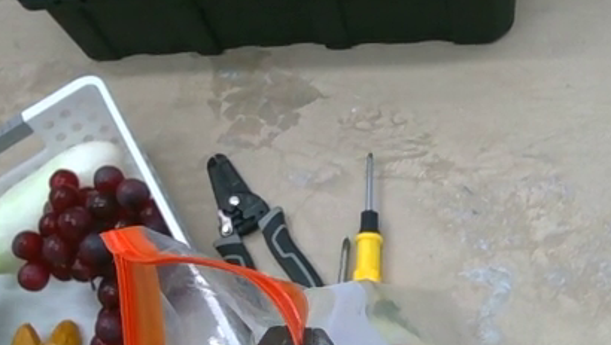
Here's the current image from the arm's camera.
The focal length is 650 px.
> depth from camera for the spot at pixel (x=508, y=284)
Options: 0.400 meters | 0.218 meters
0.400 meters
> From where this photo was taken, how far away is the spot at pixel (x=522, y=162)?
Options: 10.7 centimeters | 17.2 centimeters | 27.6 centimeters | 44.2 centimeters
44.2 centimeters
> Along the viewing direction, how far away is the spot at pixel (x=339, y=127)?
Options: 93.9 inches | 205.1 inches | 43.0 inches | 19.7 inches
19.7 inches
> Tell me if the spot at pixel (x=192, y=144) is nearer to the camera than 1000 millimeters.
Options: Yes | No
Yes
